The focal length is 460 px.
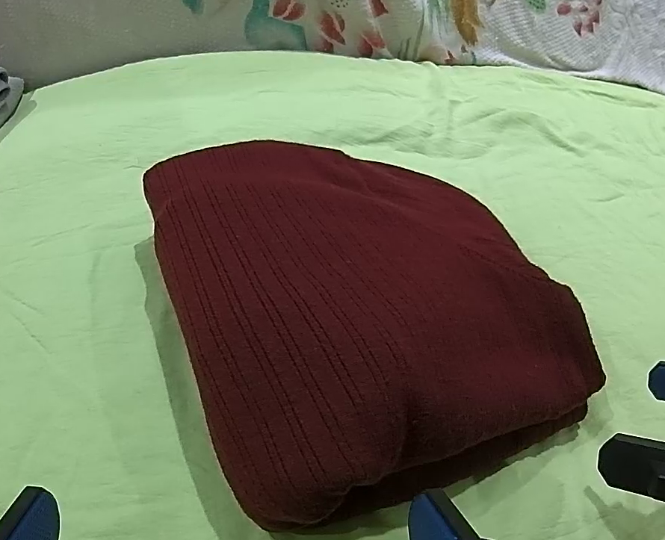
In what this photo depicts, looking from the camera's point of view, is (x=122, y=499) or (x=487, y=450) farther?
(x=487, y=450)

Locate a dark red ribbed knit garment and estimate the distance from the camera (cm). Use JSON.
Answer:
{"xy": [362, 332], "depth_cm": 18.6}

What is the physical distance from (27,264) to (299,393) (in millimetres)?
268

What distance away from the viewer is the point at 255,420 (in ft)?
0.554

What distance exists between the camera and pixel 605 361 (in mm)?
285

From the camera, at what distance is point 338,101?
49.7 cm

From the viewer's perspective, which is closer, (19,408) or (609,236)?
(19,408)

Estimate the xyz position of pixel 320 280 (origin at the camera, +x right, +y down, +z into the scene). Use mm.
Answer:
(-6, 5, 213)

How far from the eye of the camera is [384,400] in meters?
0.167

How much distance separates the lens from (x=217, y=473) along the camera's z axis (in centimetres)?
20.6

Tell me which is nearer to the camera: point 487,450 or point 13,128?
point 487,450

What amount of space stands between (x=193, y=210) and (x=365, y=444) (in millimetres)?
169

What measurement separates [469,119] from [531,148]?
0.077m

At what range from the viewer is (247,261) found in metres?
0.226

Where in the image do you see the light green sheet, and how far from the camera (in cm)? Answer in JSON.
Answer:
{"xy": [19, 385], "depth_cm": 22.7}

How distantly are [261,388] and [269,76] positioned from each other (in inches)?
17.61

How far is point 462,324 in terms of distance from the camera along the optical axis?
216mm

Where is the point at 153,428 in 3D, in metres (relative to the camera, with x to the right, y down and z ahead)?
(-0.094, 0.083, 0.220)

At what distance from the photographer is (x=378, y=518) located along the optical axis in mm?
197
